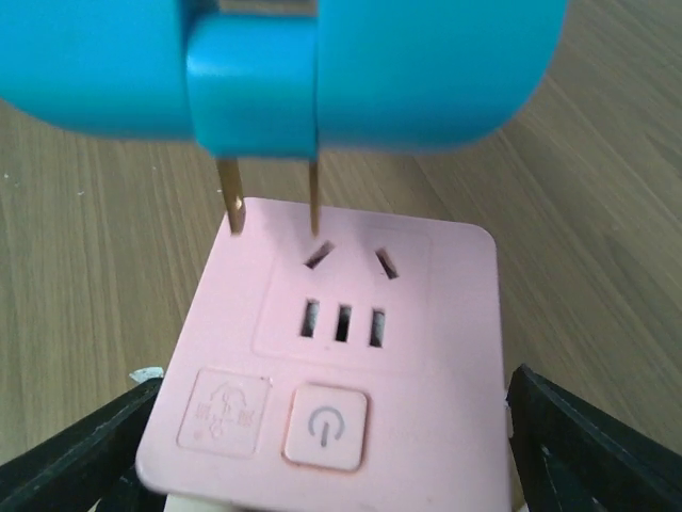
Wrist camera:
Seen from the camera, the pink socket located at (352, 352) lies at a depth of 7.4 cm.
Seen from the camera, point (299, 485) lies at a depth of 6.3 cm.
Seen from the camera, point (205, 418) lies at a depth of 6.8 cm.
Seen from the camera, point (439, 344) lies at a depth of 7.5 cm.
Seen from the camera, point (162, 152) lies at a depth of 22.0 cm.
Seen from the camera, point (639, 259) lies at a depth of 19.5 cm.
